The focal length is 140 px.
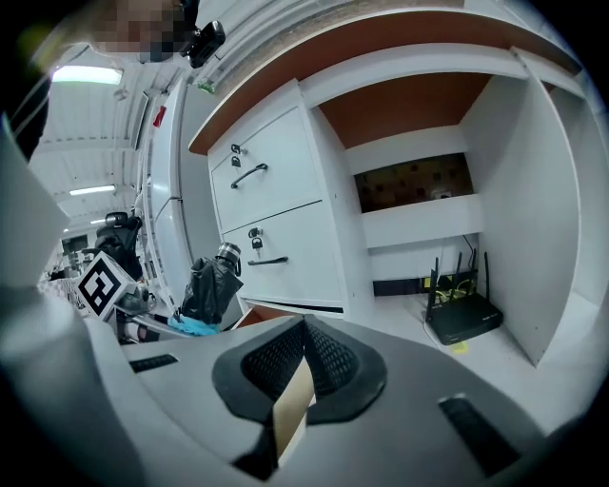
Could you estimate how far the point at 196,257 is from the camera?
0.550 m

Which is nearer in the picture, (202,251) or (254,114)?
(254,114)

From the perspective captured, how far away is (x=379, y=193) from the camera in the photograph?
64.3 cm

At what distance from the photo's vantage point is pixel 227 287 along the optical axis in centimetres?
17.3

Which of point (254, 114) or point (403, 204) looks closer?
point (254, 114)

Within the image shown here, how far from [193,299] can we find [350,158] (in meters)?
0.673

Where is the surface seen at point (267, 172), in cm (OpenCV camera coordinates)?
(-7.3, -14.0, 25.8)

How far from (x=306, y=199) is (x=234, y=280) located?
0.166m

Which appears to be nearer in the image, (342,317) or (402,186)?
(342,317)

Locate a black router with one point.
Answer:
(463, 319)

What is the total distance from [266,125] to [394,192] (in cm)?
63.1

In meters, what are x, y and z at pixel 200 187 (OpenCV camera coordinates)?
(-0.514, -0.277, 0.586)

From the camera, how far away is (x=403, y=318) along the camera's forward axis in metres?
0.471

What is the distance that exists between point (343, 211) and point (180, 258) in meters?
0.647

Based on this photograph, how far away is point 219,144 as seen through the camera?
0.313 meters

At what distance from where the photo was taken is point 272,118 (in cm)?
22.7

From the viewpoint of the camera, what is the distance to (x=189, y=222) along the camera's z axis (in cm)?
53.5

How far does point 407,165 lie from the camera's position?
553mm
